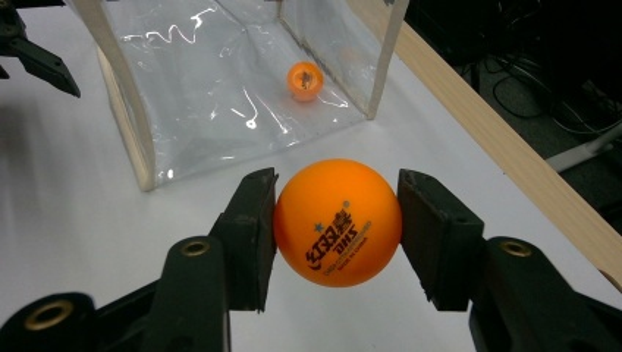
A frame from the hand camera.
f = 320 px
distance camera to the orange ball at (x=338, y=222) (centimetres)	8.4
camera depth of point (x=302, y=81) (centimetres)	33.5
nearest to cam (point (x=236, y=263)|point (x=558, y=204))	point (x=236, y=263)
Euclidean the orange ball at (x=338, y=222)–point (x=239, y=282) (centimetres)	2.9
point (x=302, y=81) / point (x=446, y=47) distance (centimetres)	143.8
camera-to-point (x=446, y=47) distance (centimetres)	150.7
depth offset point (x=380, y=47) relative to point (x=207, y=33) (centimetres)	-8.8
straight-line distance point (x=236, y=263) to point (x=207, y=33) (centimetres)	37.5
